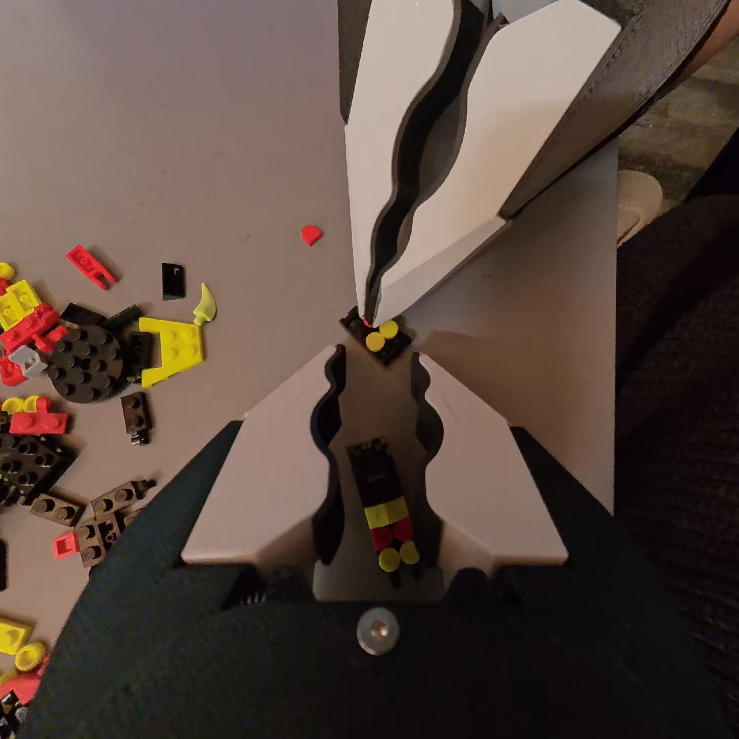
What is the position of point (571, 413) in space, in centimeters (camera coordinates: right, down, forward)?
(9.0, 2.0, 15.1)

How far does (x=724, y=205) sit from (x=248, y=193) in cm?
25.1

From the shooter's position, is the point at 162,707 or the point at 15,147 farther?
the point at 15,147

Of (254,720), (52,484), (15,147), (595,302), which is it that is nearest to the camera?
(254,720)

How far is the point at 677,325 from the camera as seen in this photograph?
0.467ft

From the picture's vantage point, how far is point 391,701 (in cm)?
4.1

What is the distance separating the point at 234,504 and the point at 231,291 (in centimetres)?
11.9

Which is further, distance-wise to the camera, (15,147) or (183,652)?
(15,147)

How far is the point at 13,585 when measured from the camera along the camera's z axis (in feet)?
0.433

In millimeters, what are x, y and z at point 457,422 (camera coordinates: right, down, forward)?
(24, 15, 94)

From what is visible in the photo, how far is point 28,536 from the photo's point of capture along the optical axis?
13.7 centimetres

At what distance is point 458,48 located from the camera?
0.307 feet

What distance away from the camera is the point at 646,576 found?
0.057m

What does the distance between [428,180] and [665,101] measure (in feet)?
5.156

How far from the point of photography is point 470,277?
0.170 metres

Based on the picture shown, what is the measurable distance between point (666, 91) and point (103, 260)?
20.7cm

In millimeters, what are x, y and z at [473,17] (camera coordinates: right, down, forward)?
(27, -88, 94)

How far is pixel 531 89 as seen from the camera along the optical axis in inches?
3.35

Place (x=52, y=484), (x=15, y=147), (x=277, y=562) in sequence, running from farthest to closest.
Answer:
(x=15, y=147) > (x=52, y=484) > (x=277, y=562)

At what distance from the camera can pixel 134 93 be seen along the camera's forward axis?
0.198 m

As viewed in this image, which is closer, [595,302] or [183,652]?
[183,652]

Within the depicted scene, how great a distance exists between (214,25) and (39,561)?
0.275m

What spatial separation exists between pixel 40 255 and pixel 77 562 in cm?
13.4
